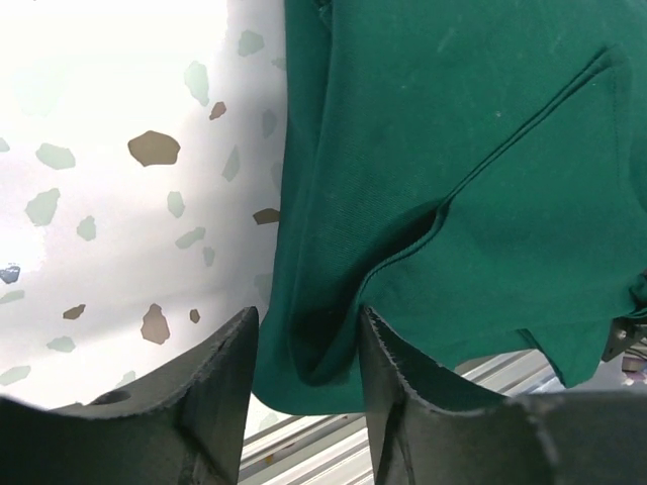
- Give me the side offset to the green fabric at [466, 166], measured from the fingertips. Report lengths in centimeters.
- Right 7.3 cm.
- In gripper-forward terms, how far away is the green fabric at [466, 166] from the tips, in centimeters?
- ~7.0 cm.
